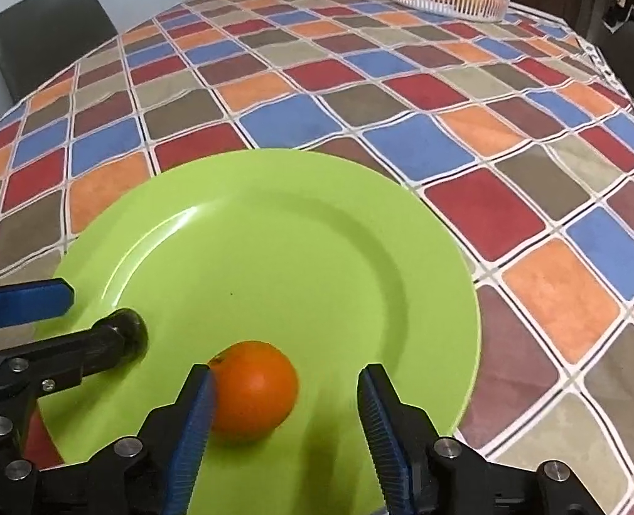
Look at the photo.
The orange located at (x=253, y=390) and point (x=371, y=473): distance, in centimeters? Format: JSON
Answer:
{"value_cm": 5.4}
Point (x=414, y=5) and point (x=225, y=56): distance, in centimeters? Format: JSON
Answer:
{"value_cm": 39.6}
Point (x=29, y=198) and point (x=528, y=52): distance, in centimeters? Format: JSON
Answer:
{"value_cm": 65.7}
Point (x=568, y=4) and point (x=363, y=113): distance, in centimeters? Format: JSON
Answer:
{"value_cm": 219.1}
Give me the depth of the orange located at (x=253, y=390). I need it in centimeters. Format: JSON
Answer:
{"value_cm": 12.8}
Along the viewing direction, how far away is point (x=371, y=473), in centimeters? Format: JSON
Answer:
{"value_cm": 12.5}
